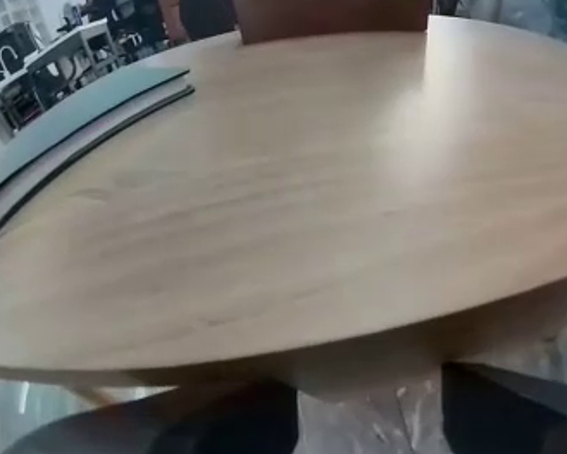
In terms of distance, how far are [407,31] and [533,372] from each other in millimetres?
570

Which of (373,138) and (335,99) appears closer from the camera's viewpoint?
(373,138)

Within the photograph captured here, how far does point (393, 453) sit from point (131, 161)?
478mm

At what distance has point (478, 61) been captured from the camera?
12.2 cm

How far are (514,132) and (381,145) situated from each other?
0.165 feet

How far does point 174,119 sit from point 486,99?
0.461 ft

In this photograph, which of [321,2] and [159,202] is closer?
[159,202]

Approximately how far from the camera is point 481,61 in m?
0.121

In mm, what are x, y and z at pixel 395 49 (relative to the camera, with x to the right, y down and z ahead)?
(71, -128, 150)

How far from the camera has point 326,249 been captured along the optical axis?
0.055 m

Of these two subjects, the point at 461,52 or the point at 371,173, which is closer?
the point at 371,173

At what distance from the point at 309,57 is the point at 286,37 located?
0.103 meters

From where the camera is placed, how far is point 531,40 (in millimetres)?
191

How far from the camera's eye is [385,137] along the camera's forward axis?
73 mm

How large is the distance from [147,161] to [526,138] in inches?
5.31

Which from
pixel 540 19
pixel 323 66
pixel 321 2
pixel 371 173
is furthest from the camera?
pixel 540 19

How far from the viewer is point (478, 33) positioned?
20.0cm

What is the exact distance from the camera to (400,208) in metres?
0.056

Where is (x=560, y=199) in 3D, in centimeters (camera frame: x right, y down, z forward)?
(8.1, -0.9, 4.9)

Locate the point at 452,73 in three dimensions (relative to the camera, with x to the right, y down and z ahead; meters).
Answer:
(0.084, -0.085, 0.106)

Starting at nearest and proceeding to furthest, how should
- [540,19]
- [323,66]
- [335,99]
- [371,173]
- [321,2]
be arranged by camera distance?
[371,173] < [335,99] < [323,66] < [321,2] < [540,19]

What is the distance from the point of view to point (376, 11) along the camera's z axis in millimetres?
196

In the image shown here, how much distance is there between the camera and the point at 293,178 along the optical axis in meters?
0.068
